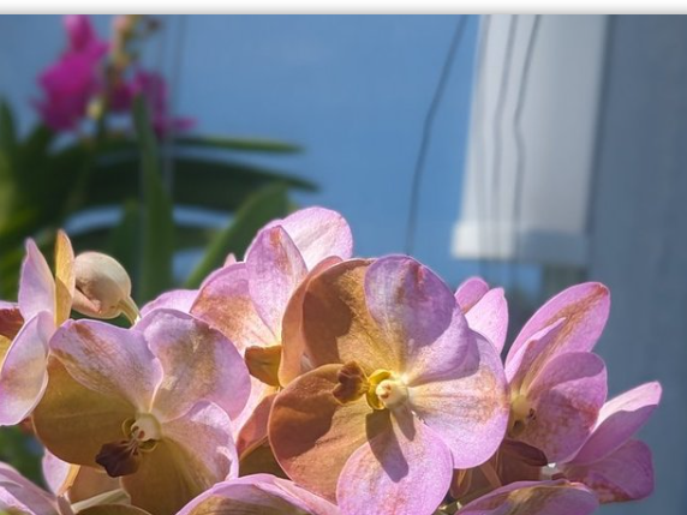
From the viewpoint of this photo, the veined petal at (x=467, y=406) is three hundred sixteen millimetres away.
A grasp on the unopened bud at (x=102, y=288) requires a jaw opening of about fifteen millimetres.
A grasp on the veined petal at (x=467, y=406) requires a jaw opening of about twenty-nine millimetres.
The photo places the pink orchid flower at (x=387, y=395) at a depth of three hundred twenty-one millimetres.
